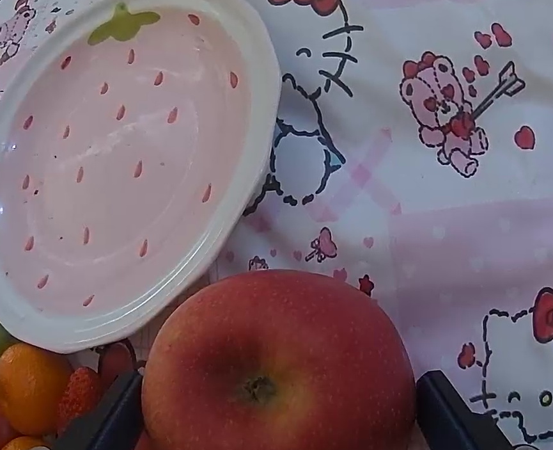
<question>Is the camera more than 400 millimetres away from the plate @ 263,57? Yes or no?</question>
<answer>No</answer>
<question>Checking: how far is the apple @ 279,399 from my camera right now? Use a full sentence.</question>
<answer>The distance from the camera to the apple @ 279,399 is 8.1 centimetres.</answer>
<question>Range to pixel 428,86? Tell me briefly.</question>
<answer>Pixel 428,86 lies at roughly 13.9 centimetres from the camera.</answer>
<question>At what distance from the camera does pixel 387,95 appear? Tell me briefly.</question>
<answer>Looking through the camera, pixel 387,95 is about 14.5 centimetres away.</answer>
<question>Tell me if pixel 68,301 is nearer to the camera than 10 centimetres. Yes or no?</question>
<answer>No</answer>
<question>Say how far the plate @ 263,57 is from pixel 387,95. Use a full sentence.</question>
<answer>In the real scene, the plate @ 263,57 and pixel 387,95 are separated by 5.2 centimetres, point to point.</answer>
